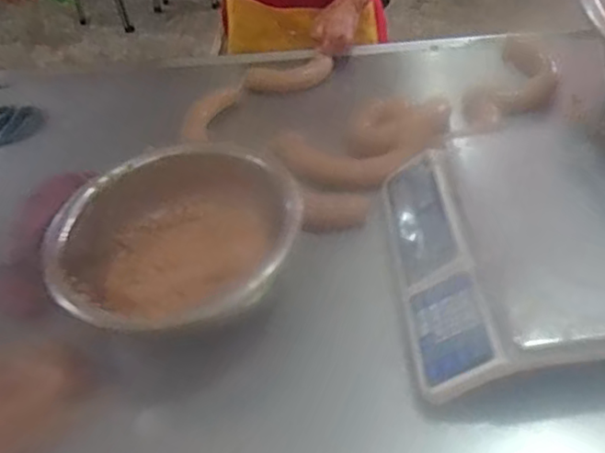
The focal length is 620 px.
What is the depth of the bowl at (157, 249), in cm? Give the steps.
Opposite edges: (44, 236), (297, 236)
Real size ~ 32.6 cm
Apparent size = 297 - 44 = 253 px
Depth = focal length * real size / apparent size = 620 * 32.6 / 253 = 79.9 cm
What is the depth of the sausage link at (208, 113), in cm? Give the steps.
Opposite edges: (233, 85), (187, 142)
Real size ~ 12.6 cm
Apparent size = sqrt((233 - 187)**2 + (142 - 85)**2) = 73 px
Depth = focal length * real size / apparent size = 620 * 12.6 / 73 = 107.0 cm
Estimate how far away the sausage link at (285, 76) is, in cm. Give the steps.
Opposite edges: (243, 86), (333, 67)
Real size ~ 16.7 cm
Apparent size = sqrt((333 - 243)**2 + (86 - 67)**2) = 92 px
Depth = focal length * real size / apparent size = 620 * 16.7 / 92 = 112.5 cm
